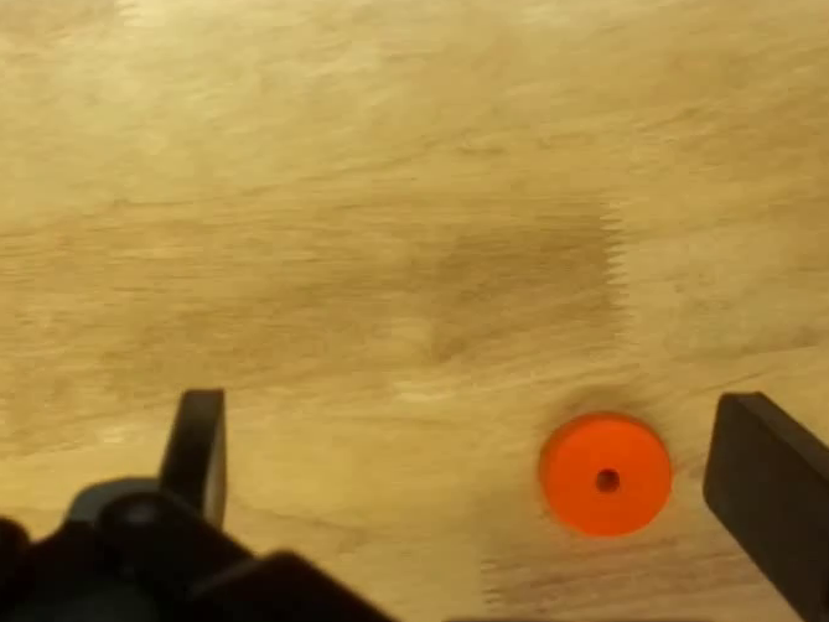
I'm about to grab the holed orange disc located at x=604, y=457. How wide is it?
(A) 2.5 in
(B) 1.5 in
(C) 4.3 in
B
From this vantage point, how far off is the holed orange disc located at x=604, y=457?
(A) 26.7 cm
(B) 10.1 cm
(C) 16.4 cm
A
